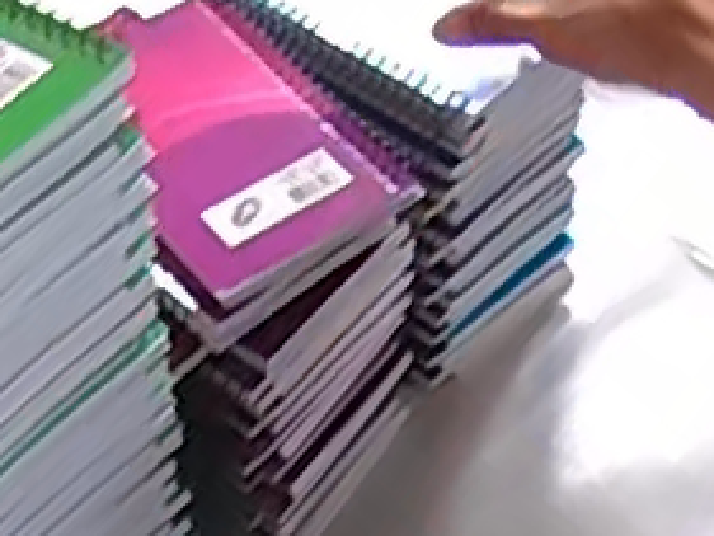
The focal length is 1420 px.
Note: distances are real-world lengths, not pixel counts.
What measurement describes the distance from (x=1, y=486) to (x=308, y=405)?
0.17 m

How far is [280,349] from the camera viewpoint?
495mm

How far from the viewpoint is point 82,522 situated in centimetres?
44.3

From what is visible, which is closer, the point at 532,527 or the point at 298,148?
the point at 298,148

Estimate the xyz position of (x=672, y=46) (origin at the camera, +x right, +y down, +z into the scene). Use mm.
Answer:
(89, -62, 405)

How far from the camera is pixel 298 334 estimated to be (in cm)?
49.9

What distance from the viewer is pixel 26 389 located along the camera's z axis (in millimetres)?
386

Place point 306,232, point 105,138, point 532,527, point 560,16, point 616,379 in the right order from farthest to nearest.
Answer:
point 616,379, point 532,527, point 306,232, point 560,16, point 105,138

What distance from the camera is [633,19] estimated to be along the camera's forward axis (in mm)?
409

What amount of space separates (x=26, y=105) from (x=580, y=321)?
0.36 m

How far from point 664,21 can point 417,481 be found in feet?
0.84

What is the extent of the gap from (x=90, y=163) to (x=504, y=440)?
29.3 centimetres

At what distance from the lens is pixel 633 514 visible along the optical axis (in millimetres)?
585

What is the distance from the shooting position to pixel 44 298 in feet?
1.23

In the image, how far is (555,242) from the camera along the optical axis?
0.66 m

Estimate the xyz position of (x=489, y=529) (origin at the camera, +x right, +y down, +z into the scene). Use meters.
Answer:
(0.054, 0.106, 0.580)

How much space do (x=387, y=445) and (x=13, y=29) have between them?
0.29 meters

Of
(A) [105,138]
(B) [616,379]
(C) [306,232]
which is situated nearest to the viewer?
(A) [105,138]

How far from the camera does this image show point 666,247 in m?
0.68

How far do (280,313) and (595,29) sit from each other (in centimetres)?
14.4

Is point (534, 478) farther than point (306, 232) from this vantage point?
Yes

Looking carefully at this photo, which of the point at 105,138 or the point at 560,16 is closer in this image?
the point at 105,138

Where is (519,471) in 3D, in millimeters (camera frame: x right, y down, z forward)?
(68, 85, 599)
